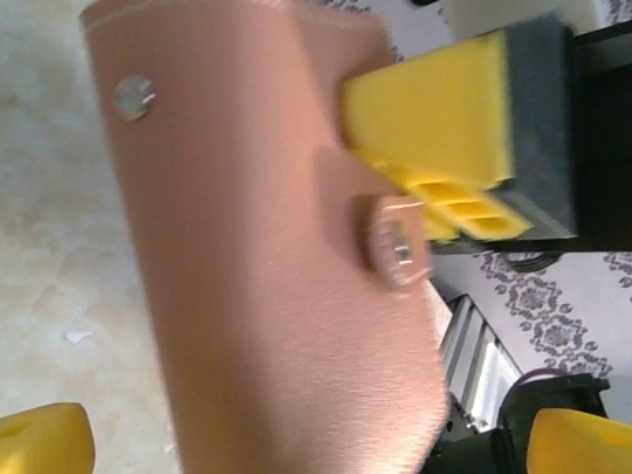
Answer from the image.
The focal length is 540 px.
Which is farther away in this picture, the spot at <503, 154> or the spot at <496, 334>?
spot at <496, 334>
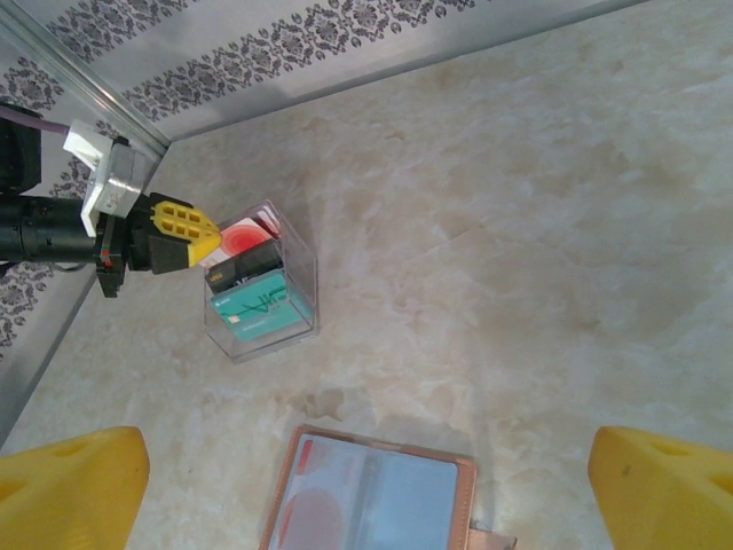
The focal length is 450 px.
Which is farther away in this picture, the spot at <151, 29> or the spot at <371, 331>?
spot at <151, 29>
